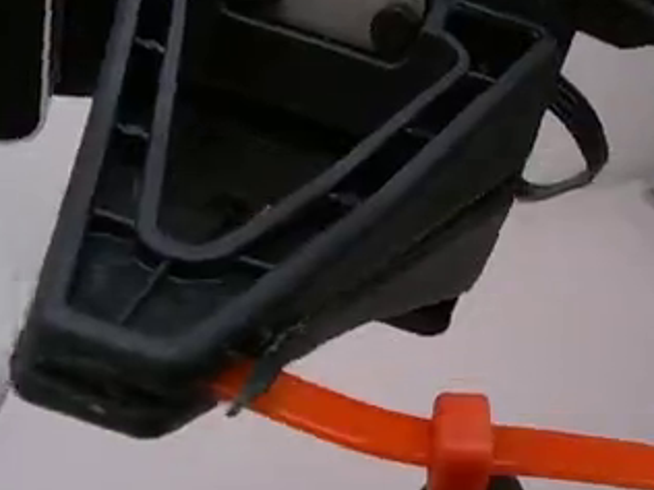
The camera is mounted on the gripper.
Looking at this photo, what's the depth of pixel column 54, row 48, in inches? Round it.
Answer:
6 inches
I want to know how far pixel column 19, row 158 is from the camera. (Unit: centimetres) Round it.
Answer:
90 centimetres
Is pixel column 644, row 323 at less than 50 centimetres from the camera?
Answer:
no
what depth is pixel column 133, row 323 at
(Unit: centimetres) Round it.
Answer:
7 centimetres
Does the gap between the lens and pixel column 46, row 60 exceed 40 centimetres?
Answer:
no
